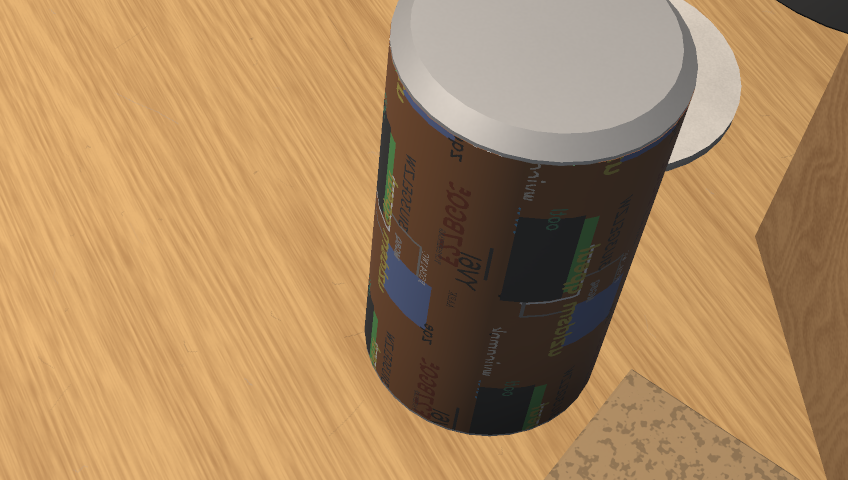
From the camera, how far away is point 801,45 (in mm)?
454

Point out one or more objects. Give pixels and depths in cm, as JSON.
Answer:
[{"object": "can", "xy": [515, 196], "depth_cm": 26.5}]

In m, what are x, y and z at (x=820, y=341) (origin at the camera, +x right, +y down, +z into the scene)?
(0.109, 0.028, 0.354)

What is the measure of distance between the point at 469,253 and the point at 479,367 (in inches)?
1.77

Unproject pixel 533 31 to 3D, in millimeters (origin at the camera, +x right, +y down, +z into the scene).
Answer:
(23, -44, 271)

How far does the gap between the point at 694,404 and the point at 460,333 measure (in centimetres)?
8.9

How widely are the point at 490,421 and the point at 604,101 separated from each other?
0.364ft

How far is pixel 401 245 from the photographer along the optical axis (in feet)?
0.987

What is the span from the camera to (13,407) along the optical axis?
34.4 cm

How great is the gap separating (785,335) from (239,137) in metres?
0.177

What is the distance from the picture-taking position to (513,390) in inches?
12.89

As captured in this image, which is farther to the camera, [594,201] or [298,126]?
[298,126]

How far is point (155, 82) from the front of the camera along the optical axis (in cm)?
41.8

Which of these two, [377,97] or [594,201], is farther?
[377,97]

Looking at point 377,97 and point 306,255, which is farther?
point 377,97

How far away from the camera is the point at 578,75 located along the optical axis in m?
0.265

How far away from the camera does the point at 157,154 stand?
0.400 meters

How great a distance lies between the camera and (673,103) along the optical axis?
0.868ft
